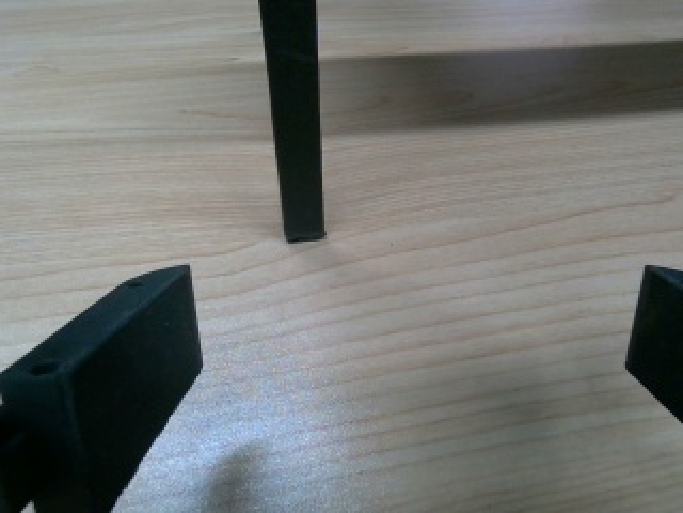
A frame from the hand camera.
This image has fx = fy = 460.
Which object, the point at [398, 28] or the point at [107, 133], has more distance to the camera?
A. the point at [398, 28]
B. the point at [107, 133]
A
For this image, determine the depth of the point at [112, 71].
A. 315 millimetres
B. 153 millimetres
A
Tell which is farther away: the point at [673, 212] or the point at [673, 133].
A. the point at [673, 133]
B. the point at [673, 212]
A
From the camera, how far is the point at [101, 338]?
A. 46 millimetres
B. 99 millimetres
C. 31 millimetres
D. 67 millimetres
D
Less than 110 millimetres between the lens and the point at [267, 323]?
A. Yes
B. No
B
